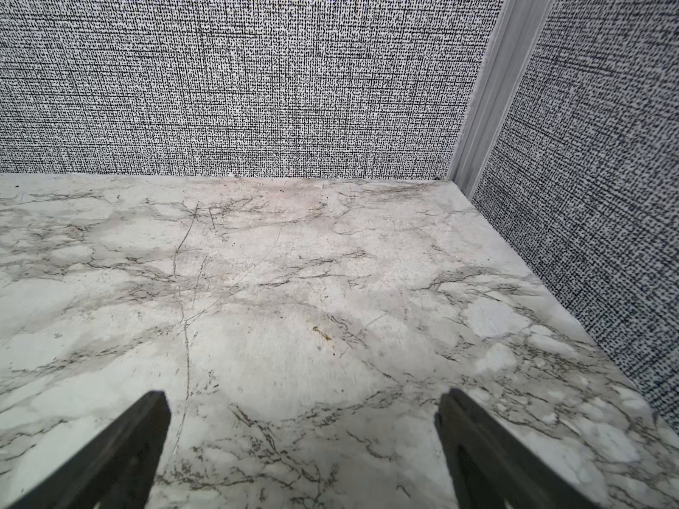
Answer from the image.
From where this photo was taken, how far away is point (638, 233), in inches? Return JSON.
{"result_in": 11.5}
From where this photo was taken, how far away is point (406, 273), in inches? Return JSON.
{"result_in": 12.0}
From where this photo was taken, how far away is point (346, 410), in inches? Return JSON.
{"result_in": 7.7}
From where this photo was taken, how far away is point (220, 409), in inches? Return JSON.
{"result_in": 7.2}
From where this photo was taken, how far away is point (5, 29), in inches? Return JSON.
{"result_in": 12.3}
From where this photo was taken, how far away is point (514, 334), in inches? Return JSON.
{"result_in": 10.3}
